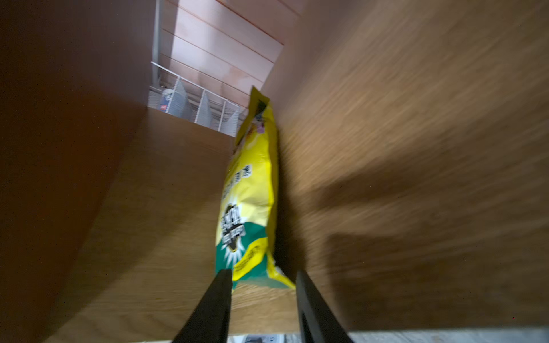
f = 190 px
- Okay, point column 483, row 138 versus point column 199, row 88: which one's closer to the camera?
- Point column 483, row 138.
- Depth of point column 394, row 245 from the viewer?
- 3.1 in from the camera.
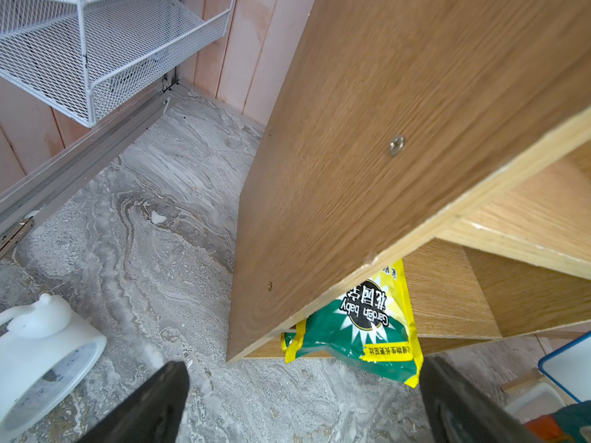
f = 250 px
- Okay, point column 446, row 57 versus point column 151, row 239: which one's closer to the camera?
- Point column 446, row 57.
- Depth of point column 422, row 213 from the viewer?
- 3.3 in from the camera.
